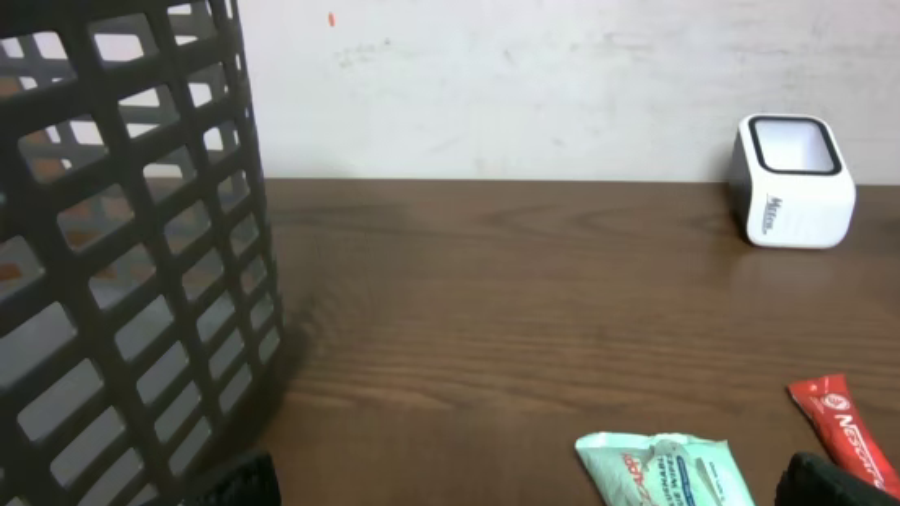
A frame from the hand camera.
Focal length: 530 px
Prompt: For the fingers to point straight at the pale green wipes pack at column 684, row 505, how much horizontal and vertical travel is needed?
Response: right by 2.8 inches; down by 4.5 inches

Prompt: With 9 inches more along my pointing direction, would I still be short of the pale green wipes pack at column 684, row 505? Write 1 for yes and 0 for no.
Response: 0

